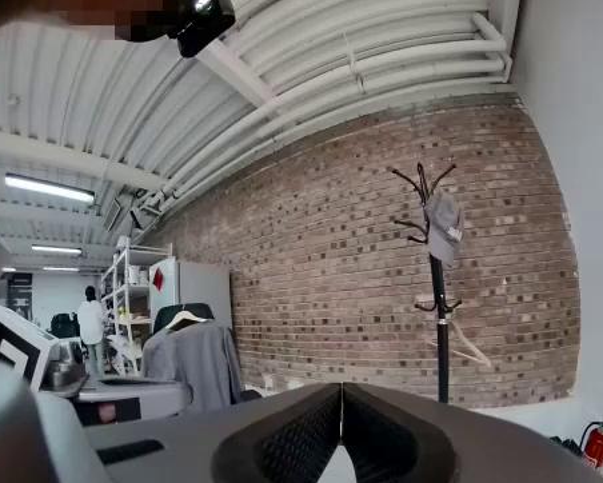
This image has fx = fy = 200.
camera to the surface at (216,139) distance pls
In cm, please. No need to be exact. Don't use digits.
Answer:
one hundred eighty-one centimetres
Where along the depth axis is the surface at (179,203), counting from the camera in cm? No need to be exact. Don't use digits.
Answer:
two hundred ninety-one centimetres
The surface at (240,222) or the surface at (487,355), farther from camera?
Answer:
the surface at (240,222)
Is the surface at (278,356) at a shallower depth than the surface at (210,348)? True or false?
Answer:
false
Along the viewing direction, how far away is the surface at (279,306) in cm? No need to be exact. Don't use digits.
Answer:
one hundred fifty-nine centimetres
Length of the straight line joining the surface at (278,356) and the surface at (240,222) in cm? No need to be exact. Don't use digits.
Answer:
one hundred thirty-two centimetres
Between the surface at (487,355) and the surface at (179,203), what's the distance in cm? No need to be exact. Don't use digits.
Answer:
three hundred eighty-one centimetres
